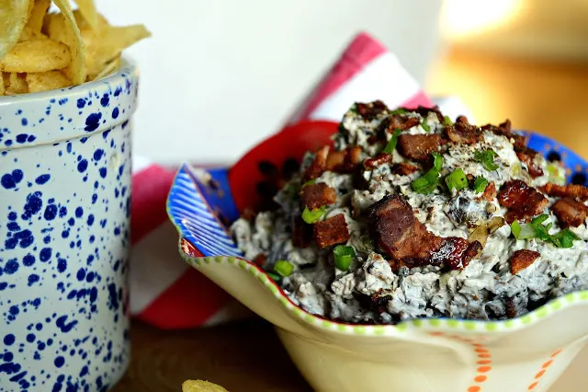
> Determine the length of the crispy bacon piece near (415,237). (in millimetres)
37mm.
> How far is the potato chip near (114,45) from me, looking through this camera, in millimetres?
417mm.
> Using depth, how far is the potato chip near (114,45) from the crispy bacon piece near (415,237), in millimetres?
135mm.
